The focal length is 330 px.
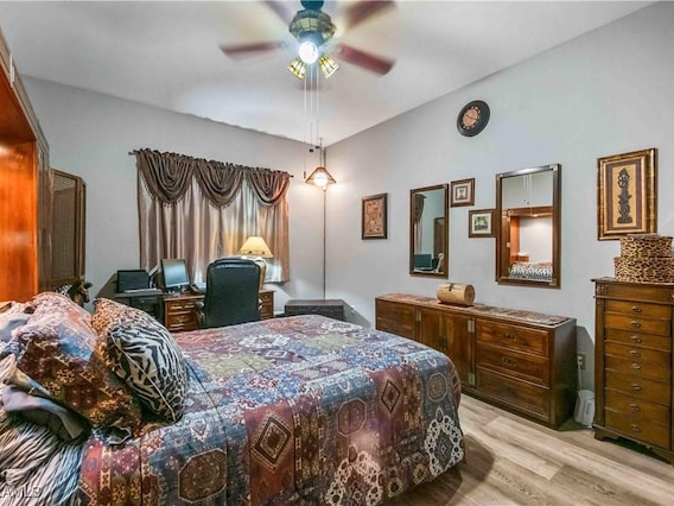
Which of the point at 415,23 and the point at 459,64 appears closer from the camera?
the point at 415,23

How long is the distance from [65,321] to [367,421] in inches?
53.7

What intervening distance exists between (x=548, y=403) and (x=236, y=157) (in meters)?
4.38

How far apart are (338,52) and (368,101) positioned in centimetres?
110

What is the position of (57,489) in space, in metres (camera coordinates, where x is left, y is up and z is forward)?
(0.83, -0.70, 0.99)

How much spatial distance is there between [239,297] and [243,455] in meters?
2.15

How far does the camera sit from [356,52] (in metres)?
2.77

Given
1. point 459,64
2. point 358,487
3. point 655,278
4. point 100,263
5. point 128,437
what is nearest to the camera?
point 128,437

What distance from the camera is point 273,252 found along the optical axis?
493 cm

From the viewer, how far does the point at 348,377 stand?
5.35 ft

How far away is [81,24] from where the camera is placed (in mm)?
2468

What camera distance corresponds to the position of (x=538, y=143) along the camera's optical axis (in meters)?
2.96

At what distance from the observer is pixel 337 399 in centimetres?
152

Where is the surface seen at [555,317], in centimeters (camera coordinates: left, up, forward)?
(-179, -53, 272)

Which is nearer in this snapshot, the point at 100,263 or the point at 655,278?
the point at 655,278

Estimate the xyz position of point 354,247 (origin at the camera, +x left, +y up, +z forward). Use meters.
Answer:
(-0.26, 0.08, 4.96)

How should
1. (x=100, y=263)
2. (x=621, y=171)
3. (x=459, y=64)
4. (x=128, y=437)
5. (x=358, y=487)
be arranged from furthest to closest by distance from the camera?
(x=100, y=263) → (x=459, y=64) → (x=621, y=171) → (x=358, y=487) → (x=128, y=437)

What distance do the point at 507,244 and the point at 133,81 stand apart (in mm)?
4001

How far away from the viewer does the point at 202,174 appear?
4252mm

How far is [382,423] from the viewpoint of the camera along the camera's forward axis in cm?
165

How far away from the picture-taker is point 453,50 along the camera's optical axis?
9.25 ft

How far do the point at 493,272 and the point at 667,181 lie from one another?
142 cm

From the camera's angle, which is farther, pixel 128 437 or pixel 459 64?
pixel 459 64
